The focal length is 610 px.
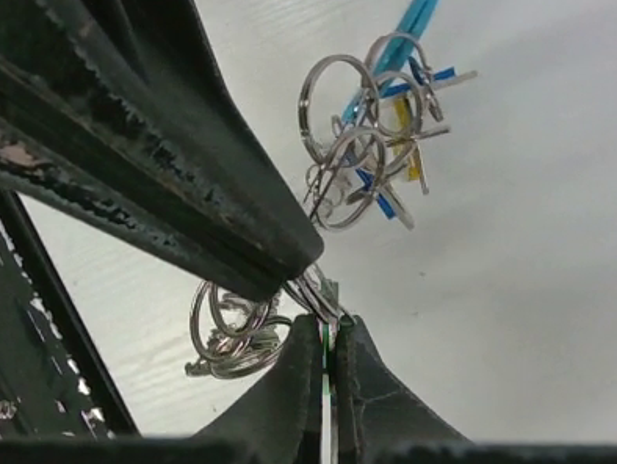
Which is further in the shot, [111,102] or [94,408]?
[94,408]

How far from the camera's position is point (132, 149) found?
69 mm

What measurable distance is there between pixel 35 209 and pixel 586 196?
0.891ft

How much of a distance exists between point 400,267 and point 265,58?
0.388ft

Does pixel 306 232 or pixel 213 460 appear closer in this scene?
pixel 213 460

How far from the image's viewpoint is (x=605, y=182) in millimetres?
282

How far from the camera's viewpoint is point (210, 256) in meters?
0.082

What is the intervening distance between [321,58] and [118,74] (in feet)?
0.770

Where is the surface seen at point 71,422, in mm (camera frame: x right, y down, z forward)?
(-127, 102, 329)

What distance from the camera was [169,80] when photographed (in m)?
0.084

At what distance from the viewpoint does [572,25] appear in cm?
27.4

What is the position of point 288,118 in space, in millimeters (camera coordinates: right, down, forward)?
(-9, -54, 294)

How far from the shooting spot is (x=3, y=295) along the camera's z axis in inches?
12.71

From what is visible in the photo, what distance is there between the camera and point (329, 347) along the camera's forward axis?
121 mm

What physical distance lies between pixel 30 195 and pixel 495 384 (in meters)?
0.276

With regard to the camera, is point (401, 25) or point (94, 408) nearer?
point (401, 25)

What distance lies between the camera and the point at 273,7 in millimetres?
288

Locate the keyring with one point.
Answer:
[365,138]

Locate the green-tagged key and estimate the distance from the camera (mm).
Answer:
[334, 331], 129 mm
